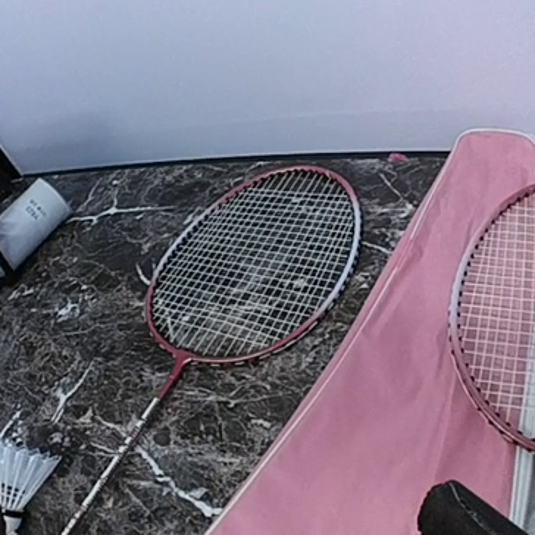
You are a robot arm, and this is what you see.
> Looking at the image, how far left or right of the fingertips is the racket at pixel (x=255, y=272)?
Right: 3.9 cm
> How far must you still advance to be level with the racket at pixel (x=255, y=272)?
34.7 cm
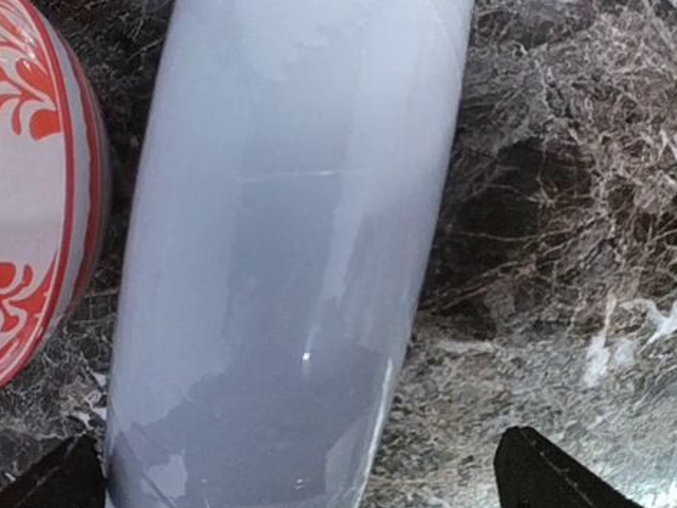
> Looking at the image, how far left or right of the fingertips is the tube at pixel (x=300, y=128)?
Left: 0.1 cm
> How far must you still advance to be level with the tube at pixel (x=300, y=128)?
0.9 cm
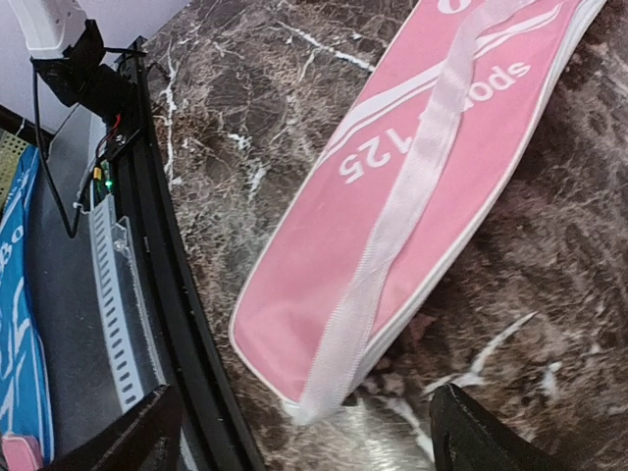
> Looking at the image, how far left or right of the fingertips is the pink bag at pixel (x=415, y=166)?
Right: 5.3 cm
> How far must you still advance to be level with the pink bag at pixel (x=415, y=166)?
9.3 cm
